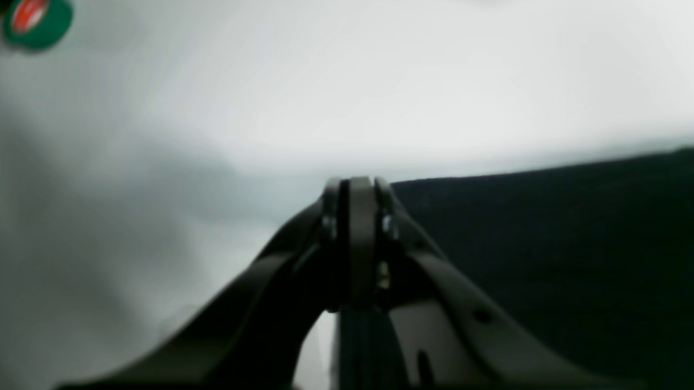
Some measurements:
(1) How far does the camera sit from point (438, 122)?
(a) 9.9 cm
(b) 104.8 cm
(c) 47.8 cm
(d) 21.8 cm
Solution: (d)
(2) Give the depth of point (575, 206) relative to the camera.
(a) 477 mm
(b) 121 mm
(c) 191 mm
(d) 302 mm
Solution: (c)
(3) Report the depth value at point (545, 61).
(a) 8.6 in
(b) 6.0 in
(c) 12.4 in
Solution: (a)
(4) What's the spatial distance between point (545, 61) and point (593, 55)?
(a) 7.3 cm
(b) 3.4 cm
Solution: (b)
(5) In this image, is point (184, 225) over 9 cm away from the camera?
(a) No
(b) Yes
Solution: (b)
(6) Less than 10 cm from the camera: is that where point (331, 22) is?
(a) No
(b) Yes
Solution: (a)
